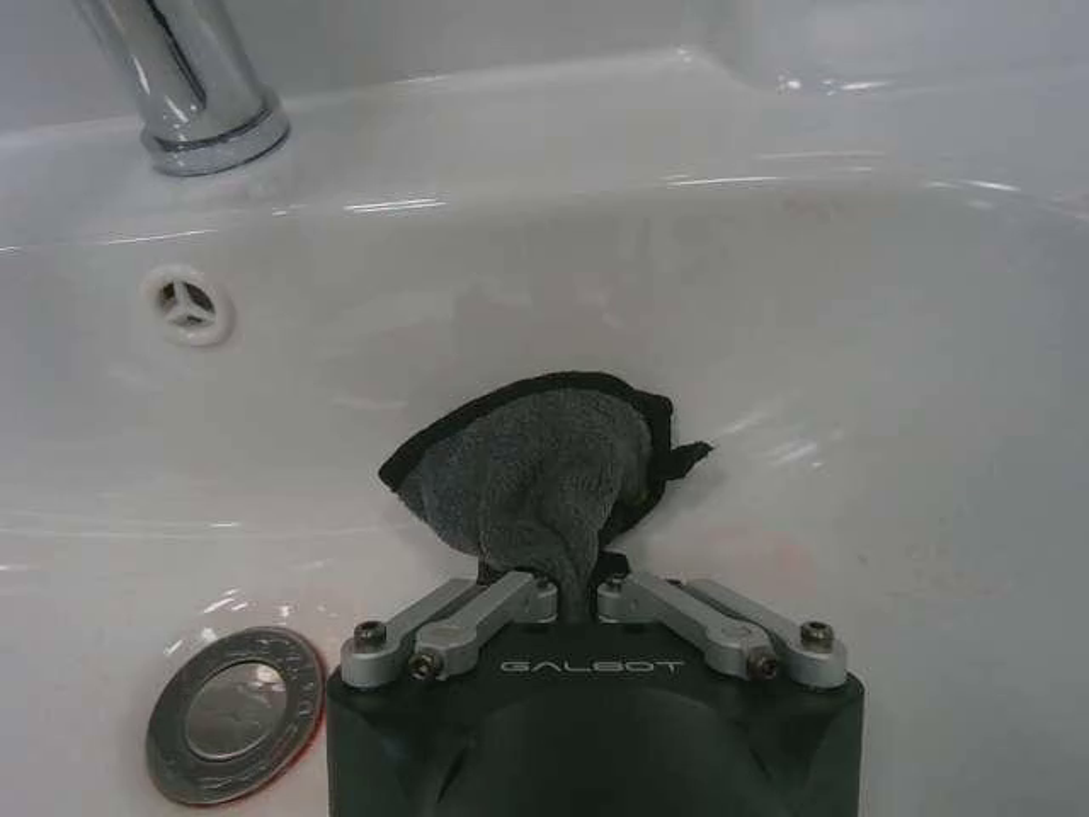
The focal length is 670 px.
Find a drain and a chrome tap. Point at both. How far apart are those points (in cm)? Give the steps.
Drain: pixel (235, 712), depth: about 21.6 cm
Chrome tap: pixel (189, 87), depth: about 21.6 cm
Gap in the image plane: about 20.5 cm
Depth gap = 21.6 - 21.6 = 0.0 cm
Straight-line distance = sqrt(gap in the image plane^2 + depth gap^2) = sqrt(20.5^2 + 0.0^2) = 20.5 cm
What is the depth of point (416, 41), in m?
0.240
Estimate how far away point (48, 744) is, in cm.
22.6
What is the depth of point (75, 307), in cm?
22.8
